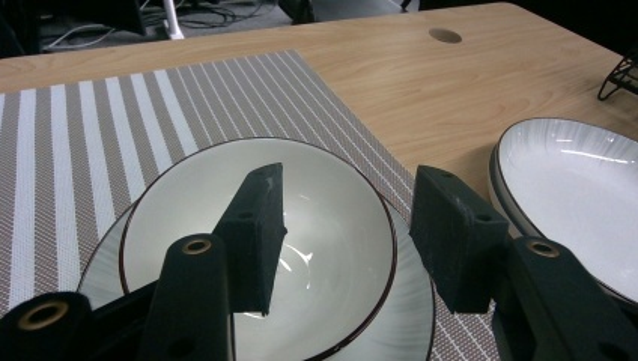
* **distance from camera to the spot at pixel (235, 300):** 2.9 in
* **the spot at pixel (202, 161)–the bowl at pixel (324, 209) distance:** 2.7 in
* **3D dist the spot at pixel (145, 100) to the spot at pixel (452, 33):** 17.1 in
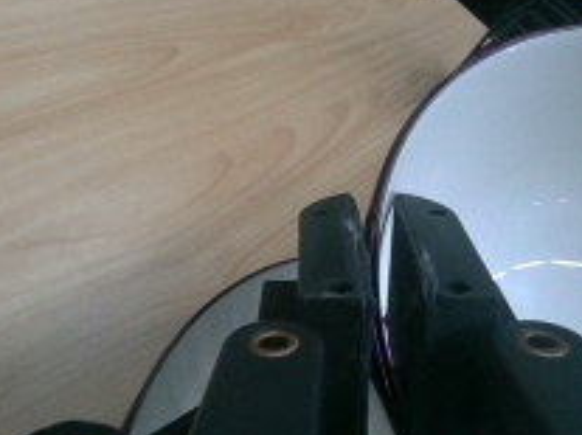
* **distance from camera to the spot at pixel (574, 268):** 6.5 in
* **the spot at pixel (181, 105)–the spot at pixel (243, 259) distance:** 3.2 in
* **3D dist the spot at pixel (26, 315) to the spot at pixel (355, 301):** 5.3 in
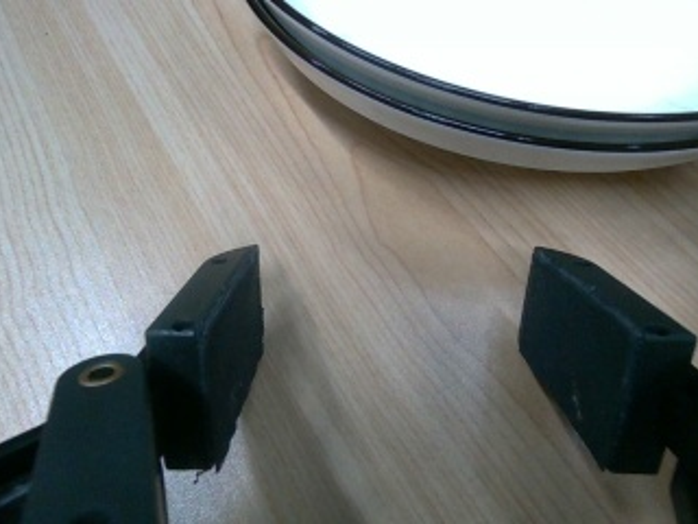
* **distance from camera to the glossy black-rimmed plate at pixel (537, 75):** 5.4 in
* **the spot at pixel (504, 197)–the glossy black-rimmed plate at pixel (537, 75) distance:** 1.6 in
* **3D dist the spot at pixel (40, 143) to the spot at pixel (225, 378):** 4.3 in
